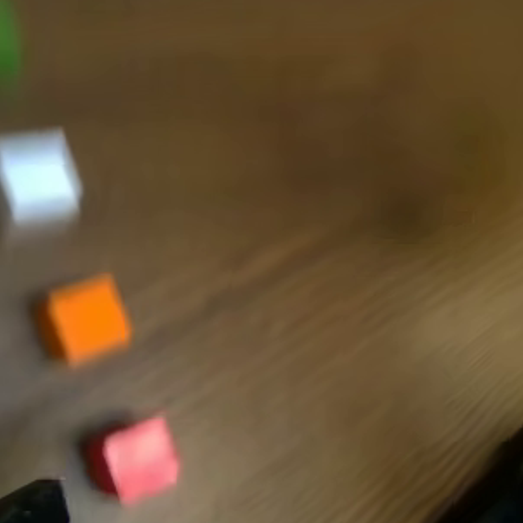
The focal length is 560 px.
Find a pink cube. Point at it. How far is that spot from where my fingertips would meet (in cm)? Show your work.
Where the fingertips would meet: pixel (331, 519), depth ~ 9.6 cm
Pink cube: pixel (137, 456), depth ~ 22.9 cm
Forward = object depth - fingertip depth = 22.9 - 9.6 = 13.3 cm
Right of the fingertips ~ -7.9 cm
Down from the fingertips ~ 2.4 cm
Total distance = sqrt(forward**2 + right**2 + down**2) = sqrt(13.3**2 + (-7.9)**2 + 2.4**2) = 15.7 cm
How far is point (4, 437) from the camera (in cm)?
22.1
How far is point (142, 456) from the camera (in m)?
0.23
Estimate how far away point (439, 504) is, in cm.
37.3
